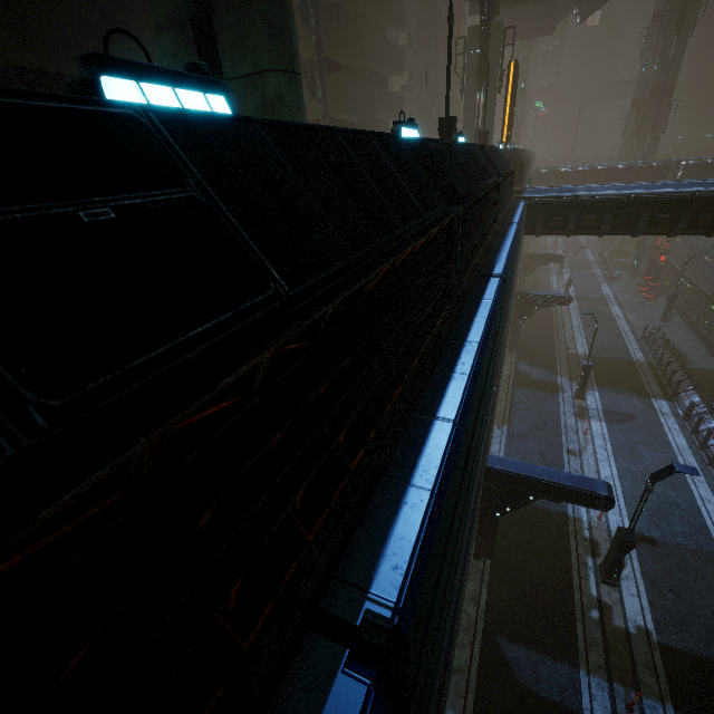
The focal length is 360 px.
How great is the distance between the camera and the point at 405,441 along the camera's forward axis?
109 inches

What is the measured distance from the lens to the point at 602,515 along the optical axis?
15.2m

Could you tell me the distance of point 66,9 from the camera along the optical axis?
8.71 m

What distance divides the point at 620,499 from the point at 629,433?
5.20 meters

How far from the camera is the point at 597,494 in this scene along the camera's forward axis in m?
10.5

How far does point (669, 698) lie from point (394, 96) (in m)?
35.5

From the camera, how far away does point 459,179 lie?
5211 millimetres

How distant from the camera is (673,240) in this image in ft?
134

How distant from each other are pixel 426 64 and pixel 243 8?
38.1 metres

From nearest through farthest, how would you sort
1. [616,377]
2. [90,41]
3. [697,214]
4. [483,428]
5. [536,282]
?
[483,428], [90,41], [697,214], [616,377], [536,282]

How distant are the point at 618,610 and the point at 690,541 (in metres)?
4.81

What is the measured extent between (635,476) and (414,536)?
20099mm

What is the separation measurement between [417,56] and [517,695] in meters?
44.6

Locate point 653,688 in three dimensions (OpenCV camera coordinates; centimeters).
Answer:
(852, 955, 1027)

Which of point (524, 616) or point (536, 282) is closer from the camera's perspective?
point (524, 616)

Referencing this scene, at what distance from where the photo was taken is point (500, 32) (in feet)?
74.0

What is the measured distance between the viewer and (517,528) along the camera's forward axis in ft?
49.1

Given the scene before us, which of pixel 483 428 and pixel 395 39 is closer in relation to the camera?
pixel 483 428

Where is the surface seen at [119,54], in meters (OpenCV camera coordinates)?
(-6.58, -8.41, 9.91)

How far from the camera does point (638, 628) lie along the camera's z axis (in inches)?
456

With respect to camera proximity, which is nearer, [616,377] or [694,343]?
[616,377]

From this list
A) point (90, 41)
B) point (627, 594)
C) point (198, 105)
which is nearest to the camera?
point (198, 105)

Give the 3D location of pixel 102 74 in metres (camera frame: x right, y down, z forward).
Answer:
(-1.52, -1.69, 2.13)
